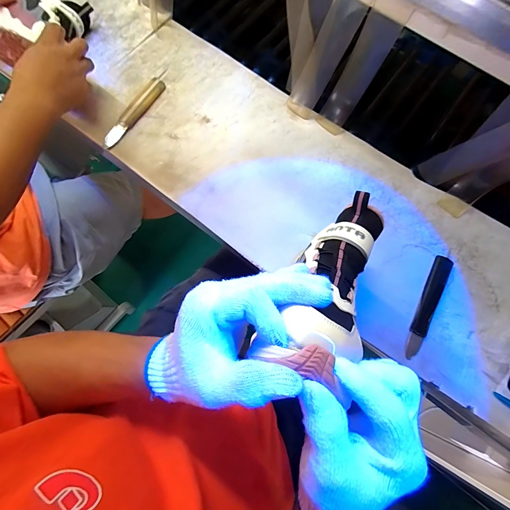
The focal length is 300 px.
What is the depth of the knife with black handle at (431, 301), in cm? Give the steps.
Opposite edges: (446, 257), (407, 359)
Actual size ~ 16.7 cm
Size in the image = sqrt((446 - 407)**2 + (359 - 257)**2) = 109 px
Depth = focal length * actual size / size in the image = 300 * 16.7 / 109 = 46.0 cm
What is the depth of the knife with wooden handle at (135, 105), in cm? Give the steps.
Opposite edges: (166, 71), (103, 146)
Actual size ~ 17.6 cm
Size in the image = sqrt((166 - 103)**2 + (146 - 71)**2) = 98 px
Depth = focal length * actual size / size in the image = 300 * 17.6 / 98 = 53.9 cm
